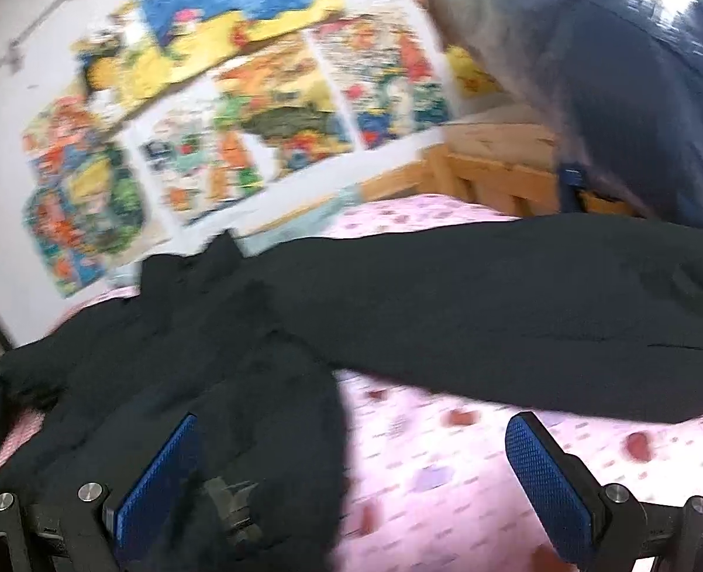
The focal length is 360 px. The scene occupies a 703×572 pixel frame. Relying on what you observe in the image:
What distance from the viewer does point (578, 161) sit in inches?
9.39

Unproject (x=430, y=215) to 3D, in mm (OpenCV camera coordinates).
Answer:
(106, -96, 473)

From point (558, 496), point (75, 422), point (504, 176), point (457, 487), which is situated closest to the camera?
point (558, 496)

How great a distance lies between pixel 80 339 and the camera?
48.6 centimetres

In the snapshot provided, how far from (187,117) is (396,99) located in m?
0.551

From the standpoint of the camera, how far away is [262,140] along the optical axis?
2.846 ft

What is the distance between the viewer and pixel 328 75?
0.816 meters

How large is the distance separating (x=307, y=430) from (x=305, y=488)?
0.047 m

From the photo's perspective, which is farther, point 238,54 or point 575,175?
point 238,54

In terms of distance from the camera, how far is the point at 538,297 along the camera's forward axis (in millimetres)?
184

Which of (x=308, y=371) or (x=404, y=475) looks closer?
(x=404, y=475)

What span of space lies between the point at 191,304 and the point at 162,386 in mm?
280

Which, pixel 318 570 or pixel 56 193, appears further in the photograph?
pixel 56 193

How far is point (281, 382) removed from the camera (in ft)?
0.853

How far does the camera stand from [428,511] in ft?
0.422

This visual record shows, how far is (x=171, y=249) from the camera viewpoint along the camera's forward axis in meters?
0.951

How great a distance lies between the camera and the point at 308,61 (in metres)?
0.797

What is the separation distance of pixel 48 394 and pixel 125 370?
231 millimetres

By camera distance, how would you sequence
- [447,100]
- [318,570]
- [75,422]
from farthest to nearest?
[447,100], [75,422], [318,570]

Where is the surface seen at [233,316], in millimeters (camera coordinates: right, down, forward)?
(-136, 34, 401)

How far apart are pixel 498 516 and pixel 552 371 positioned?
0.075 meters

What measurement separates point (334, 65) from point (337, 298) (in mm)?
765

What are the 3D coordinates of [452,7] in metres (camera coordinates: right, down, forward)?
(0.131, -0.369, 0.358)
